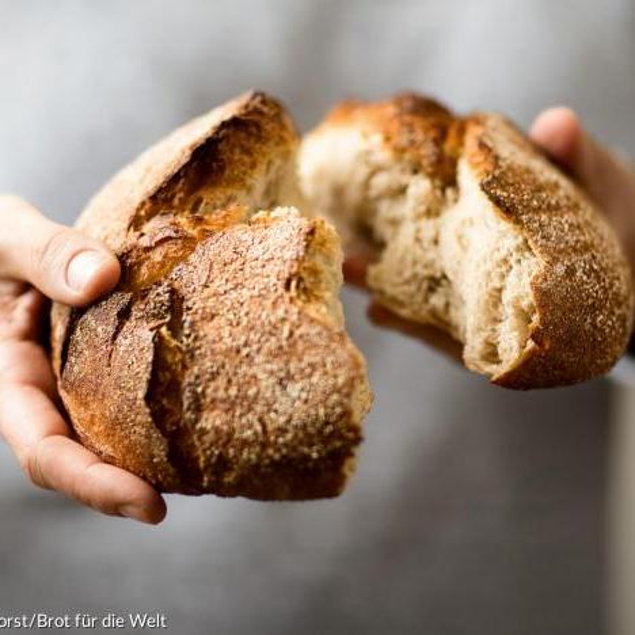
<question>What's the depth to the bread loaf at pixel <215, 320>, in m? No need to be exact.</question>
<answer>0.38 m.</answer>
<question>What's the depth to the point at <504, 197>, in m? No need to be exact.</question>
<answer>0.42 m.</answer>
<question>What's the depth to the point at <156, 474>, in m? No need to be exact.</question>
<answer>0.39 m.</answer>
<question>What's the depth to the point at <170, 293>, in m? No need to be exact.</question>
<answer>0.39 m.</answer>
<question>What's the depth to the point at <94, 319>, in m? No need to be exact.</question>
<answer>0.40 m.</answer>
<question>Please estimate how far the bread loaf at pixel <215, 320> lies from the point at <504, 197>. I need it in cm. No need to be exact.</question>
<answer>12 cm.</answer>
